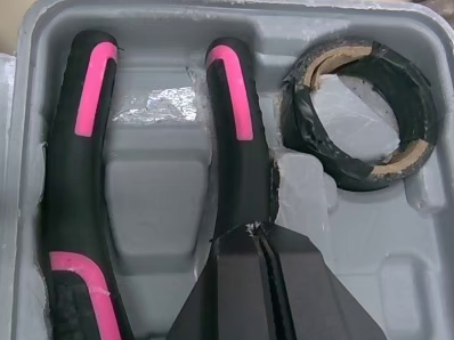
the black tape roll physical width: 4.5 centimetres.
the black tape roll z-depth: 13.2 centimetres.
